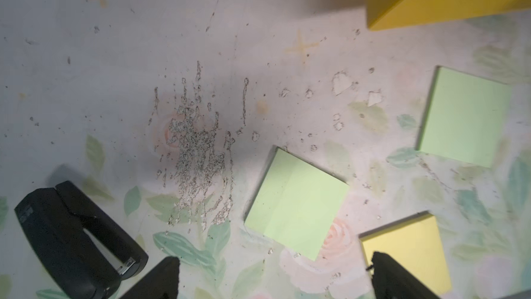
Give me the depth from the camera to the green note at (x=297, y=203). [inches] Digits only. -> 8
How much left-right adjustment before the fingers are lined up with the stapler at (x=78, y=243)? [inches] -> left by 6
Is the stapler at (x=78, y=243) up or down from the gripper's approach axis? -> down
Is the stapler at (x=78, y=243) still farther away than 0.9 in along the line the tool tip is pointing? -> Yes.
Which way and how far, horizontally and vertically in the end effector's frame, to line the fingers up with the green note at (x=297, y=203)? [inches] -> right by 1, down by 2
